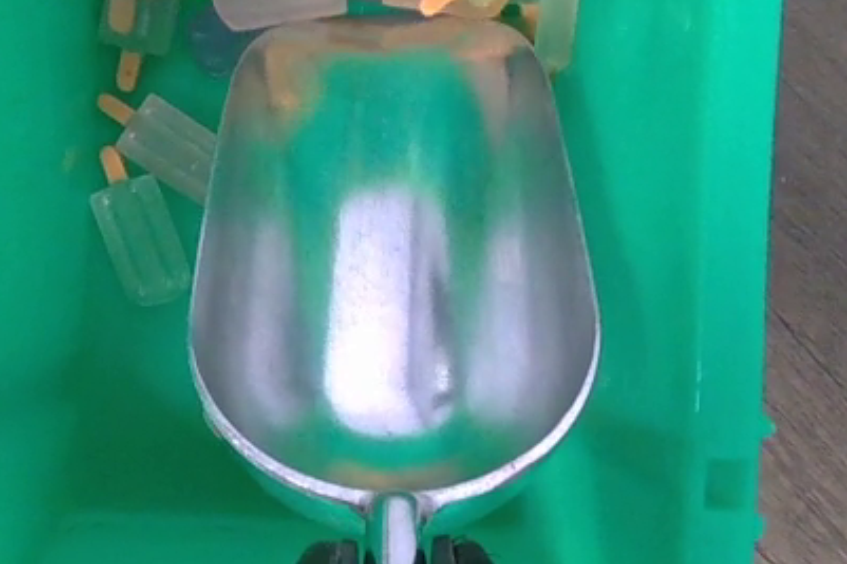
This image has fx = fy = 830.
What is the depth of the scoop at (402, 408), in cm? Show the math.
True size ≈ 5.0 cm
Edge pixels: (205, 408), (579, 408)
Size in the image = 579 - 205 = 374 px
Distance from the camera = focal length * true size / size in the image = 830 * 5.0 / 374 = 11.1 cm
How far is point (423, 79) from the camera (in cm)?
12.5
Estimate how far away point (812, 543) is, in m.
0.191
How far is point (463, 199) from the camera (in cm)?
11.9
